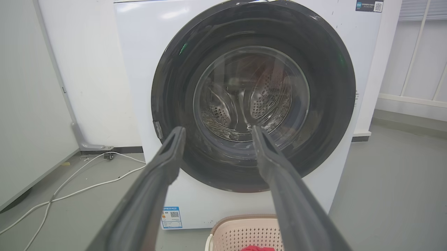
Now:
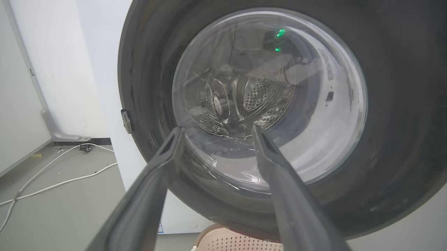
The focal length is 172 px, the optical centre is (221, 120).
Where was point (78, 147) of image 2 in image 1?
[102, 155]
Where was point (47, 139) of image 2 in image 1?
[75, 149]
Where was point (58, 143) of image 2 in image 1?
[84, 153]
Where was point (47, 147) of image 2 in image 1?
[74, 156]
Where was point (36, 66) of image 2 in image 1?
[67, 85]
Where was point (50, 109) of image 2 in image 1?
[78, 122]
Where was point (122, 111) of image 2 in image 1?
[154, 121]
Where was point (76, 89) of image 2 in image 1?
[102, 103]
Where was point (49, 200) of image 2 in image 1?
[79, 202]
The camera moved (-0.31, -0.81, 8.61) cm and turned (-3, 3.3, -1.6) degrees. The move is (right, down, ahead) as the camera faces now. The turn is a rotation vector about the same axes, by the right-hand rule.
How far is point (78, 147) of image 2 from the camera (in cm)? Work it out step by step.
Match in image 1: (102, 155)
Lens distortion: small
Without the rotation = (102, 155) rotated by (3, -3.3, 1.6) degrees = (87, 143)
Parallax in x = 87 - 78 = 9 px, too small to triangulate
Depth by eye ≈ 104.4 cm
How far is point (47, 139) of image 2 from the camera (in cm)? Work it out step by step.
Match in image 1: (75, 149)
Lens distortion: too large to triangulate
Depth by eye ≈ 96.8 cm
